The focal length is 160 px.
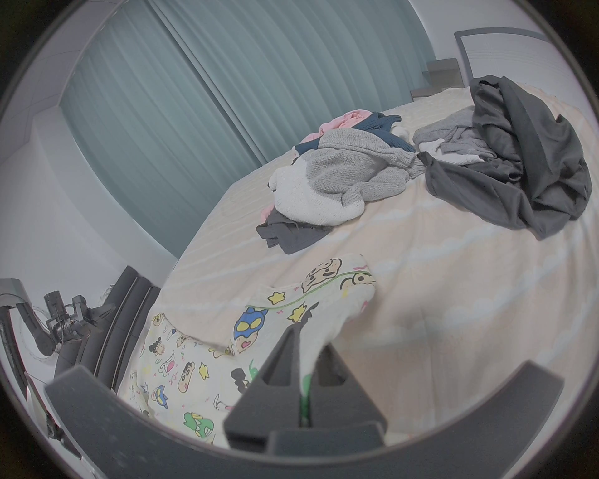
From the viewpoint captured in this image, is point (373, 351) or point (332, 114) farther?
point (332, 114)

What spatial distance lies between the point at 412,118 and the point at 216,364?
2.769ft

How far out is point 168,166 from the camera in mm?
1111

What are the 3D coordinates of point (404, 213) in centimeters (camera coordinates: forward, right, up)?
(20.1, 14.8, 3.7)

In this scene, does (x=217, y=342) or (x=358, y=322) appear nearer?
(x=358, y=322)

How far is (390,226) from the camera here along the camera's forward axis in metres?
0.199

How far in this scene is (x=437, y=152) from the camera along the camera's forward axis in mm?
216

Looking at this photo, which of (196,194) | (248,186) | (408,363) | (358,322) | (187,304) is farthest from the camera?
(196,194)

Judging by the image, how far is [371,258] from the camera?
0.597 ft

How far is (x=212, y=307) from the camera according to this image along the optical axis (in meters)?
0.260

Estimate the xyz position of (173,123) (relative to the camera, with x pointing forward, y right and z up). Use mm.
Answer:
(893, -983, 907)

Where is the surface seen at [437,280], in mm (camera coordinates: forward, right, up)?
(124, 134, -40)

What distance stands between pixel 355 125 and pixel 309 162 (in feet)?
0.440

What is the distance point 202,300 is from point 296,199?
27.5cm

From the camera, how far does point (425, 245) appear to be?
6.12 inches

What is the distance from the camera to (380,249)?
18.3cm

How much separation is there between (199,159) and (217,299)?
1.337 meters

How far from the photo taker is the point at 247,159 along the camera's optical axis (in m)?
1.169

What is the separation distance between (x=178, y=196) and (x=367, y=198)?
1.715 metres

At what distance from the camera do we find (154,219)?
1404mm

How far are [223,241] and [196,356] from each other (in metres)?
0.332

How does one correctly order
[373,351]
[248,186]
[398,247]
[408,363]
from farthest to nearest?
[248,186], [398,247], [373,351], [408,363]

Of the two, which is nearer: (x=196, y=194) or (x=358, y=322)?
(x=358, y=322)
